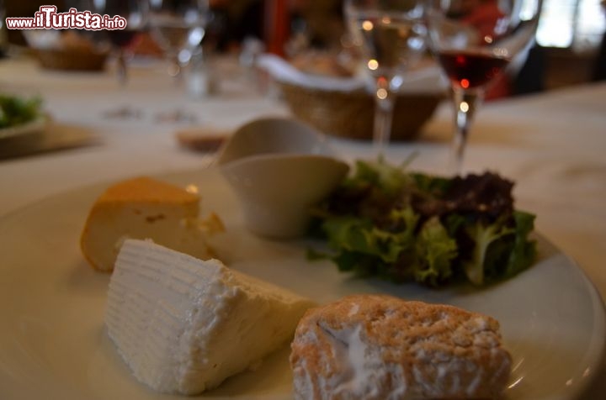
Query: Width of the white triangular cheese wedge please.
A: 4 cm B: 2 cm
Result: A
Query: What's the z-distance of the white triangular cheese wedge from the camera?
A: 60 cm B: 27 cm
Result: B
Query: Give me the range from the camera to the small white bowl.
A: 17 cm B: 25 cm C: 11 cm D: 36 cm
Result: D
